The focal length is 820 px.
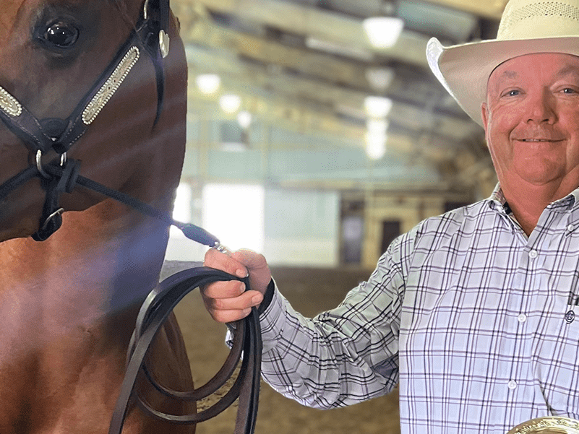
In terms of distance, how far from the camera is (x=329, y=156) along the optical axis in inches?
997

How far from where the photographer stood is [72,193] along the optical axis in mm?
1369

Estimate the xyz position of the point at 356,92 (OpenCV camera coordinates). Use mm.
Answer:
(1481, -2774, 18092)

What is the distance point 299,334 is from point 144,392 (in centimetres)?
35

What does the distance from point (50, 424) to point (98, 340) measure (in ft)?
0.56

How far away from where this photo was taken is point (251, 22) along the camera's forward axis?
49.4ft

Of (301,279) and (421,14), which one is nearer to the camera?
(421,14)

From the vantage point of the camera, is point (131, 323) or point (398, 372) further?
point (398, 372)

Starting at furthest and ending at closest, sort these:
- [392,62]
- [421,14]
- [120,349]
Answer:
[392,62], [421,14], [120,349]

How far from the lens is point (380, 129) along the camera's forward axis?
18.4 m

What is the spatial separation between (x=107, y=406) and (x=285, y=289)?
12685 mm

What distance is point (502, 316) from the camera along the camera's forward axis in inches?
68.8

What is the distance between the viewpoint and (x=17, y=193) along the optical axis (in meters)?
1.29

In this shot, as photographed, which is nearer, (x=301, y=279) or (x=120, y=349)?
(x=120, y=349)

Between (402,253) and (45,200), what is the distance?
0.96m

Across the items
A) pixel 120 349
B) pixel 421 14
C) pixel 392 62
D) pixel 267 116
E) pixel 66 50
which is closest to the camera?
pixel 66 50

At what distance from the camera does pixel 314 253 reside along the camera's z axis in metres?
25.2

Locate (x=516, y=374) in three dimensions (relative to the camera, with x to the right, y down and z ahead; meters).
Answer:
(0.47, 0.32, 1.71)

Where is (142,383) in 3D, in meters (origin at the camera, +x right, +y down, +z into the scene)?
(-0.28, 0.32, 1.60)

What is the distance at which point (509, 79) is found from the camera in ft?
5.91

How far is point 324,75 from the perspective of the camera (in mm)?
16030

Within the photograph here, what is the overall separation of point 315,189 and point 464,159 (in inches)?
194

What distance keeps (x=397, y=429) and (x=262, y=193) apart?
19738 mm
